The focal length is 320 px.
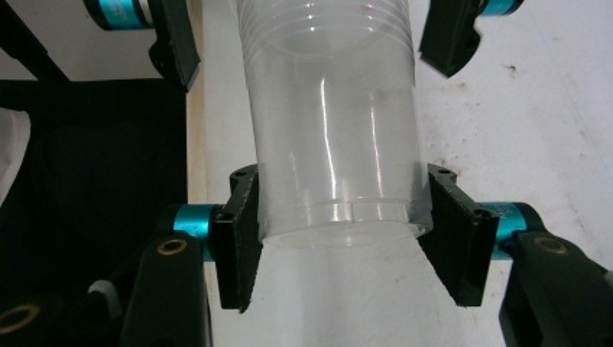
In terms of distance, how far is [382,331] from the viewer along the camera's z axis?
0.20 meters

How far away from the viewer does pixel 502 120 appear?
24.8 centimetres

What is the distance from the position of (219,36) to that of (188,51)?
0.18m

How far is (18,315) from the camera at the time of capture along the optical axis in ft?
0.16

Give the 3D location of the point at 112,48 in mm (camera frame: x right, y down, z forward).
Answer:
(-640, -411, 1028)

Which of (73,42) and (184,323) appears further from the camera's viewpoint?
(73,42)

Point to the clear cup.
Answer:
(333, 145)

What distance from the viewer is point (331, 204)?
74 millimetres

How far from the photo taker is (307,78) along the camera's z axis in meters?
0.08

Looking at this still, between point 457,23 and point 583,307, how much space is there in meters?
0.09

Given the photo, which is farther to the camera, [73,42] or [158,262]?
[73,42]

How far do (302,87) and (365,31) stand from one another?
0.072ft

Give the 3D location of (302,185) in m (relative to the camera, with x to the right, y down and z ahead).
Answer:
(-0.001, 0.003, 0.077)

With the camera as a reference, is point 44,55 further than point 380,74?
Yes

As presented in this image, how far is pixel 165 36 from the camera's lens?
0.298 ft

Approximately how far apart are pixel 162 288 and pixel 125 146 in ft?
1.18

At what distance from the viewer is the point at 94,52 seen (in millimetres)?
1020

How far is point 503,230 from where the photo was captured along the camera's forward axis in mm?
72
